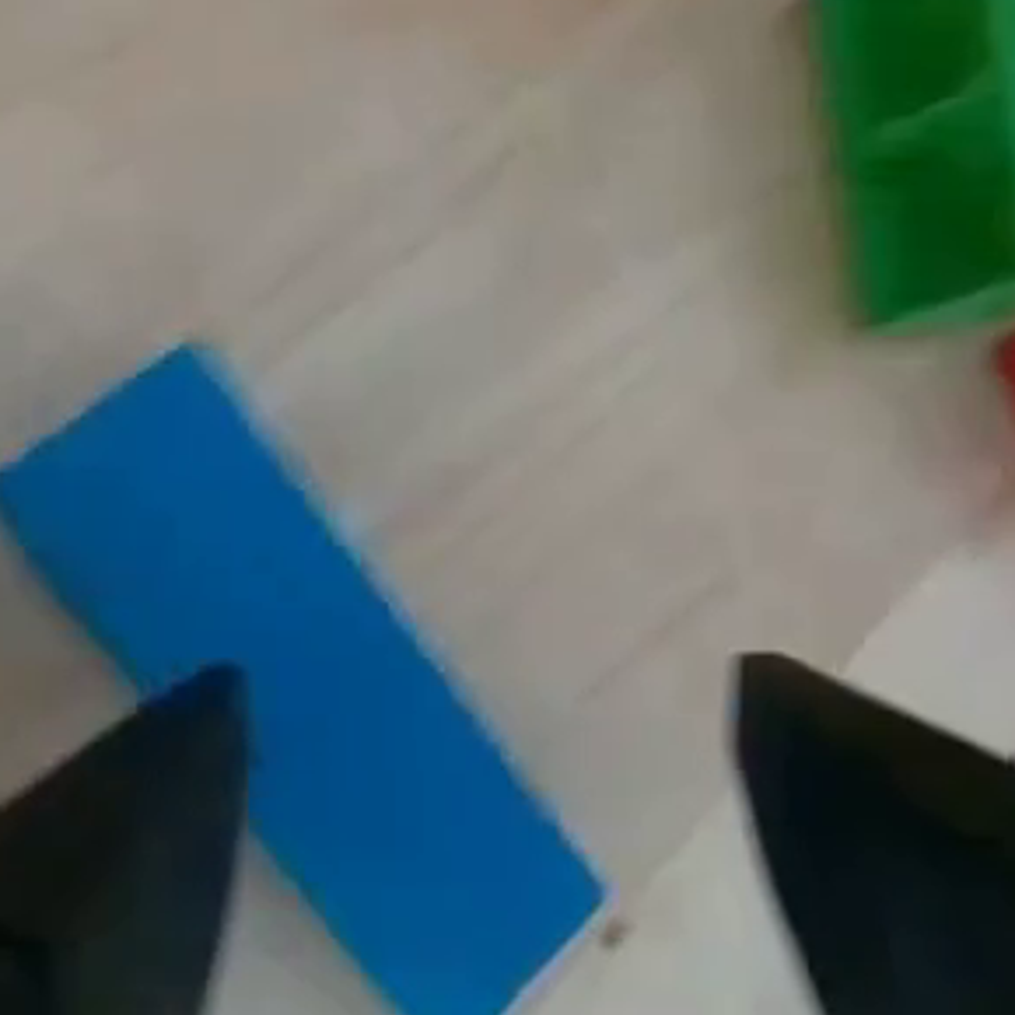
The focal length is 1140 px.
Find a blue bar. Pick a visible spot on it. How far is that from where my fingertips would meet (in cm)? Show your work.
Where the fingertips would meet: pixel (479, 702), depth ~ 10.9 cm
Blue bar: pixel (292, 691), depth ~ 13.1 cm
Forward = object depth - fingertip depth = 13.1 - 10.9 = 2.2 cm
Right of the fingertips ~ -1.9 cm
Down from the fingertips ~ 0.3 cm
Distance = sqrt(forward**2 + right**2 + down**2) = sqrt(2.2**2 + (-1.9)**2 + 0.3**2) = 2.9 cm
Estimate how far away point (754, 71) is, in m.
0.186
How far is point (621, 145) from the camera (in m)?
0.175
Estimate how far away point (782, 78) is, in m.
0.188
